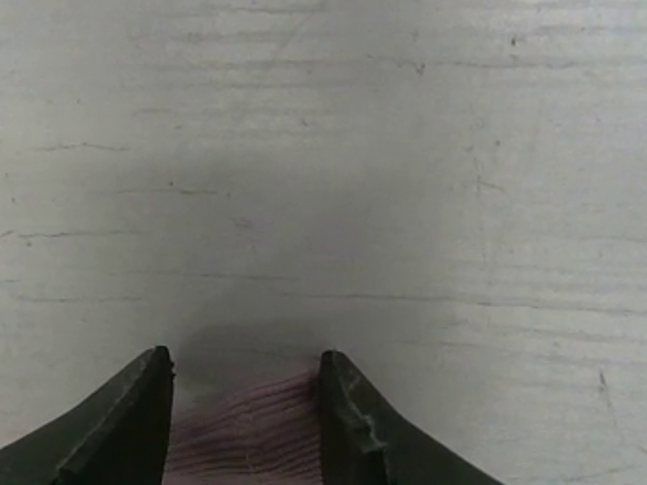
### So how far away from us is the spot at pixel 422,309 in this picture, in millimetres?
Roughly 145 millimetres.

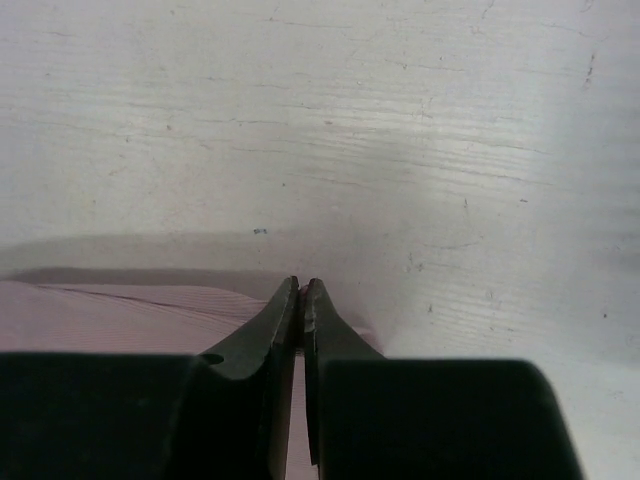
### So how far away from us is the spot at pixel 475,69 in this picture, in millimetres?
Roughly 176 millimetres.

